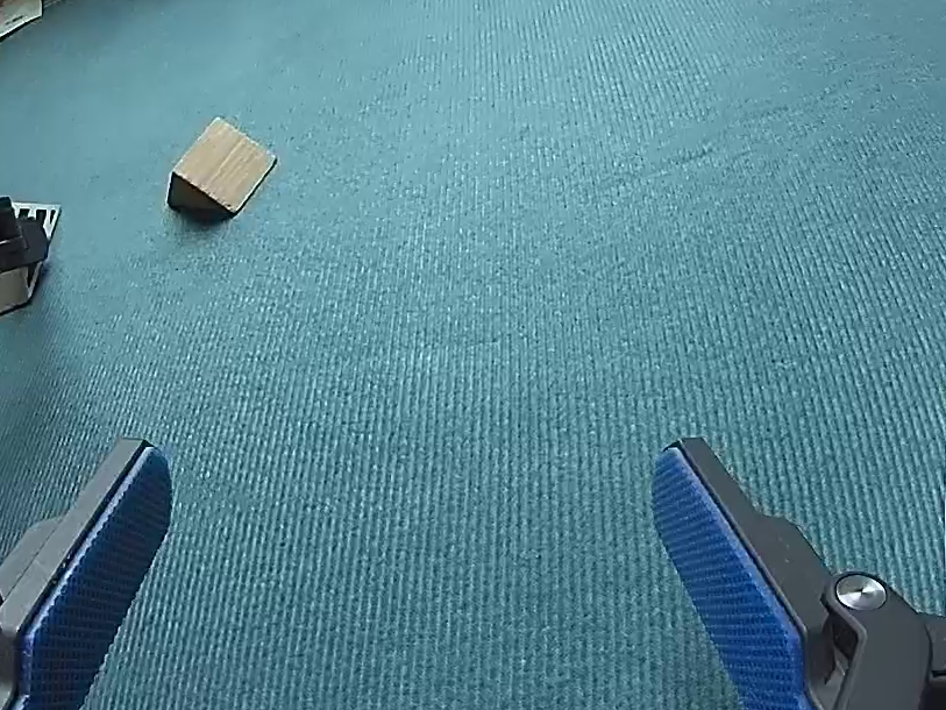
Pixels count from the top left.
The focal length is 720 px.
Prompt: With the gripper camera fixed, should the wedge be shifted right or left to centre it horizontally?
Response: right

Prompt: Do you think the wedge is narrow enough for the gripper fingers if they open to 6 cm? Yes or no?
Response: Yes

